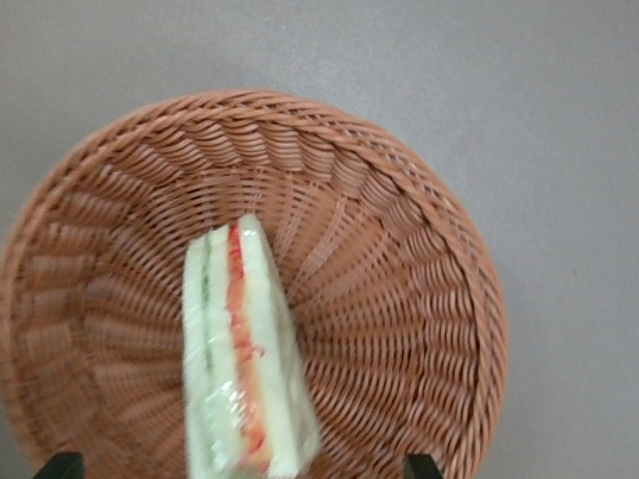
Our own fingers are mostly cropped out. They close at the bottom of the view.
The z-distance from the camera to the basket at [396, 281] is thirty-three centimetres.
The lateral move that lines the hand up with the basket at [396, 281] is eight centimetres to the right.
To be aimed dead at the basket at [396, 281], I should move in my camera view up.
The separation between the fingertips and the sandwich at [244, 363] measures ten centimetres.
